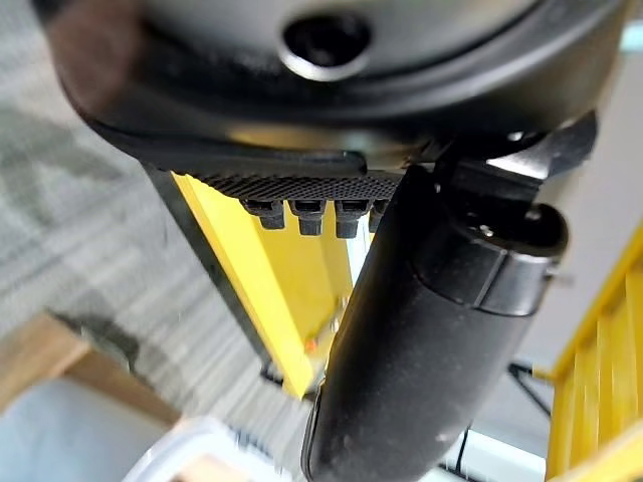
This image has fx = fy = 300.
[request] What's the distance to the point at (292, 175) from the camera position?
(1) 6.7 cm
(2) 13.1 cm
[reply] 1
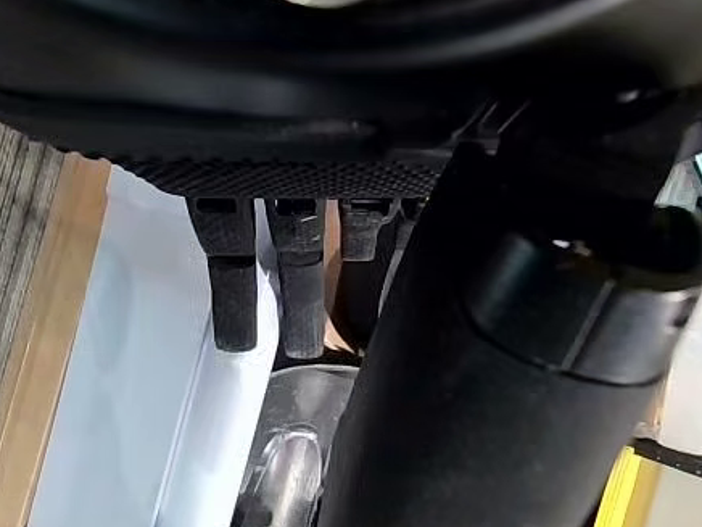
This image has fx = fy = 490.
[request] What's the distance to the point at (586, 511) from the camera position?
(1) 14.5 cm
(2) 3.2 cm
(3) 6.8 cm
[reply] 3
